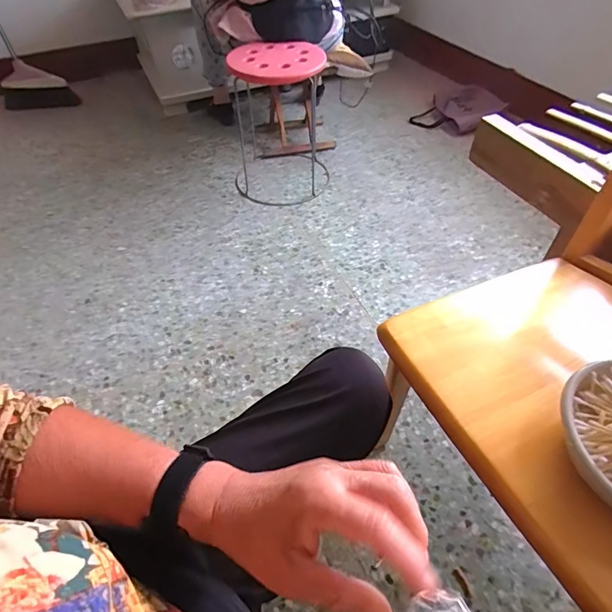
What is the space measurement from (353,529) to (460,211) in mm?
1429

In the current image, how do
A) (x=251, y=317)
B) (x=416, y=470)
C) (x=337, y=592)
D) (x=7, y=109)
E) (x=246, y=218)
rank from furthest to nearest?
(x=7, y=109)
(x=246, y=218)
(x=251, y=317)
(x=416, y=470)
(x=337, y=592)

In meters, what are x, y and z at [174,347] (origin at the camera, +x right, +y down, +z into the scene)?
(-0.349, 0.110, 1.093)

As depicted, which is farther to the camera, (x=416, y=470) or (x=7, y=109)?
(x=7, y=109)

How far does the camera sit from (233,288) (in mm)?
1233

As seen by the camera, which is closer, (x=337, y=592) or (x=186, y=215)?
(x=337, y=592)

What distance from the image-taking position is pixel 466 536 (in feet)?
2.590

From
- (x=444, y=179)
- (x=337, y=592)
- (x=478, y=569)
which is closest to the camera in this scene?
(x=337, y=592)

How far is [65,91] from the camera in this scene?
79.03 inches

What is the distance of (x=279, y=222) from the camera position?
1.465 metres

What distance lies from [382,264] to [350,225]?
223 mm

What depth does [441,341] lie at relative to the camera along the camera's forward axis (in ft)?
1.860

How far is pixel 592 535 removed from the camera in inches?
16.53

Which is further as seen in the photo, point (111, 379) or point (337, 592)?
point (111, 379)

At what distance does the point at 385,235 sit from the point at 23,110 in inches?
75.88

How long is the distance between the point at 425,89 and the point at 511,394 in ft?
6.176

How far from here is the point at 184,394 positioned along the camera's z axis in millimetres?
996

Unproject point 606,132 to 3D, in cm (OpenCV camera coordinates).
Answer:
(74.9, -43.2, 102.6)

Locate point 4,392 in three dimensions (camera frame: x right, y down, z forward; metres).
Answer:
(-0.227, 0.065, 0.309)

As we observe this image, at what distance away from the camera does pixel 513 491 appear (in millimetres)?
448

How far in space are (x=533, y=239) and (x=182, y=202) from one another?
123.8 cm

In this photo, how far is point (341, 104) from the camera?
2.089 metres

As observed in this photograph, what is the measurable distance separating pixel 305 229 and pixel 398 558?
4.147 ft
